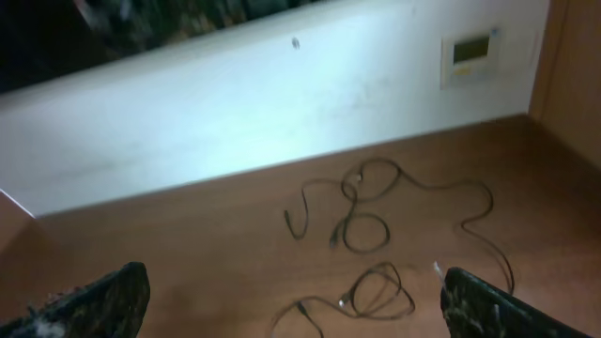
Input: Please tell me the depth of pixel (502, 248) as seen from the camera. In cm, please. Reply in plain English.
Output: Seen from the camera, pixel (502, 248) lies at a depth of 55.5 cm.
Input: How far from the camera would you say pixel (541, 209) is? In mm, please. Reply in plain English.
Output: In this image, the depth of pixel (541, 209) is roughly 597 mm.
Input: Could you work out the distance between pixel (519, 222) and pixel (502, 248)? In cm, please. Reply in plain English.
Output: As the crow flies, pixel (519, 222) to pixel (502, 248) is 7.6 cm.
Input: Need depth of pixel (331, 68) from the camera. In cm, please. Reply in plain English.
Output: From where the picture was taken, pixel (331, 68) is about 76.4 cm away.
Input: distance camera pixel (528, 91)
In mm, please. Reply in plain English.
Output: Pixel (528, 91) lies at roughly 800 mm from the camera.
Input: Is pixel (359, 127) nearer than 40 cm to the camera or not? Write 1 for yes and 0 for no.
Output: 0
